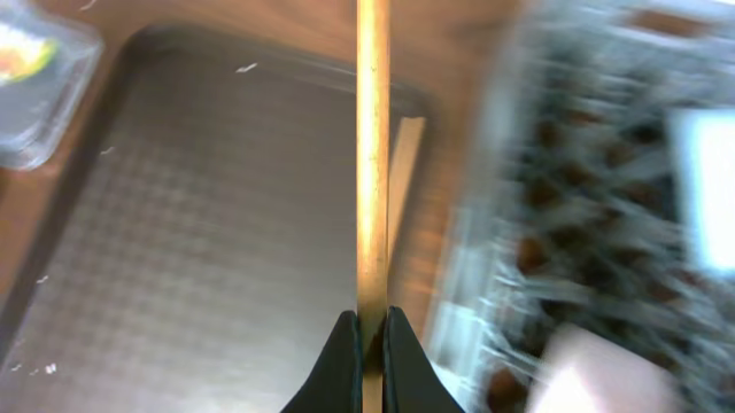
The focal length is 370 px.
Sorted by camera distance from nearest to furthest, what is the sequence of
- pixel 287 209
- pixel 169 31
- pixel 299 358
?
pixel 299 358
pixel 287 209
pixel 169 31

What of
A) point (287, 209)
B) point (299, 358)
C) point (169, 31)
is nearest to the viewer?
point (299, 358)

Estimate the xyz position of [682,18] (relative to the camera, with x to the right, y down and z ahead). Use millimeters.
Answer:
(231, -135, 269)

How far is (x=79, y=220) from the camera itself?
320 millimetres

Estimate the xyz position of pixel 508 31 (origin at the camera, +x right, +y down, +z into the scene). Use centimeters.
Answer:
(14.0, -16.9, 36.0)

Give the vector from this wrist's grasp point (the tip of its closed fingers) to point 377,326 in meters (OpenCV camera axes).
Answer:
(0.003, -0.006, -0.007)

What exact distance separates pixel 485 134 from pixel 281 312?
0.769 ft

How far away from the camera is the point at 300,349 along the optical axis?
0.301m

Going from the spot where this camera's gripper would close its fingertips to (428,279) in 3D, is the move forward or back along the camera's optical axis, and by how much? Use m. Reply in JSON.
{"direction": "forward", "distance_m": 0.217}

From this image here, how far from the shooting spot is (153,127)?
13.28 inches

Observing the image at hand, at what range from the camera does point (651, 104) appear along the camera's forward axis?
32.2 cm

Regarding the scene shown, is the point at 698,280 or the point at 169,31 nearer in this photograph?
the point at 698,280

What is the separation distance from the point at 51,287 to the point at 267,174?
0.202 metres

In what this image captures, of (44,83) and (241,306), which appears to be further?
(44,83)

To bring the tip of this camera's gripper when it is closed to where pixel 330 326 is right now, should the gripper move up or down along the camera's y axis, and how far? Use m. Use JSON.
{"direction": "down", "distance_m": 0.065}

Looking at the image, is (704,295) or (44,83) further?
(44,83)

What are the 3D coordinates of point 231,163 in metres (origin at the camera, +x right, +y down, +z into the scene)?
(-0.118, -0.037, 0.332)

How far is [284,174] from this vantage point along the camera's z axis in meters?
0.330

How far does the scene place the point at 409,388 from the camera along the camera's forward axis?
6.1 cm

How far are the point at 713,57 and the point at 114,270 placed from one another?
0.515 metres

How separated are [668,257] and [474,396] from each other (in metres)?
0.198

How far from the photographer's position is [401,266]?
0.313m

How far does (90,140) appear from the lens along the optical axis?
0.333 metres

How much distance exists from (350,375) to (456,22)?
0.372m

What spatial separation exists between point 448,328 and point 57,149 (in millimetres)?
378

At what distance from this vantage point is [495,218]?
315 mm

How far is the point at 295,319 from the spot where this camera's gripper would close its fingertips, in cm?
22.6
